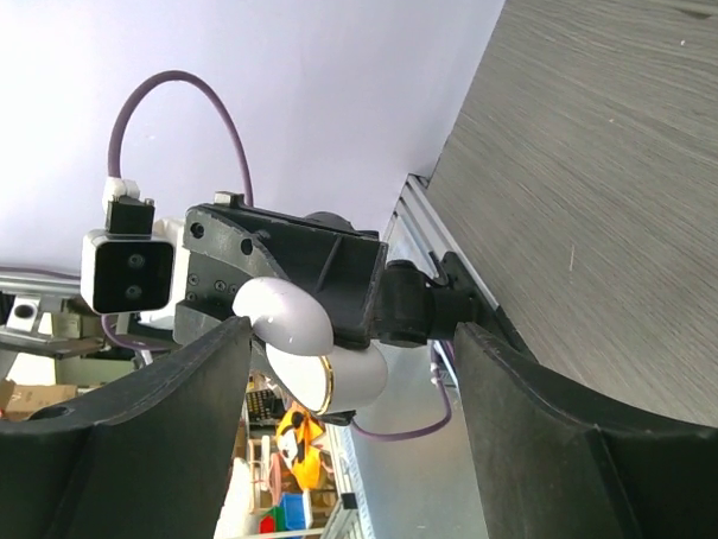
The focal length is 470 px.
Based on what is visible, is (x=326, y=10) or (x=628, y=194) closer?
(x=628, y=194)

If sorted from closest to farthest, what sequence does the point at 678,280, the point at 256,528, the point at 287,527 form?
the point at 678,280, the point at 287,527, the point at 256,528

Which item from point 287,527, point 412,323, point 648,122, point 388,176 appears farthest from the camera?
point 287,527

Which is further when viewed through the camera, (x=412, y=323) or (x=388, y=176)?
(x=388, y=176)

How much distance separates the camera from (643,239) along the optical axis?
1.182 ft

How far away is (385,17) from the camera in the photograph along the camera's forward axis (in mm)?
632

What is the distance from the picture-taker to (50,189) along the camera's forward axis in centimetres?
67.4

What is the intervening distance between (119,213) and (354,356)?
0.162m

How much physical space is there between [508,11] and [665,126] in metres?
0.307

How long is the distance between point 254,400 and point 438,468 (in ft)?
11.739

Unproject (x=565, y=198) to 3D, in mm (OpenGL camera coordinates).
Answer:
(199, 68, -446)

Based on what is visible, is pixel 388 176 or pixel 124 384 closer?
pixel 124 384

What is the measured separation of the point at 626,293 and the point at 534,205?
146 mm

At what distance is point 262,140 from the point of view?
0.700 metres

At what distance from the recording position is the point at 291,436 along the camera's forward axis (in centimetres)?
295.8

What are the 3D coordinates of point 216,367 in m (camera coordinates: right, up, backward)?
(-0.033, -0.023, -0.108)

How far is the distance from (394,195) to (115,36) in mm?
462

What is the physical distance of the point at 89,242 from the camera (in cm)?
23.6

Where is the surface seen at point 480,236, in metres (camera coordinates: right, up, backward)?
(0.149, 0.040, -0.571)

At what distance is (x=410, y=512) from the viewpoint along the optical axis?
0.646 metres

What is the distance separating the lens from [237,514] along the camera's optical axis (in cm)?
296.5

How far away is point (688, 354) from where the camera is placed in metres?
0.317

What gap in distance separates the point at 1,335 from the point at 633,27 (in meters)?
0.869
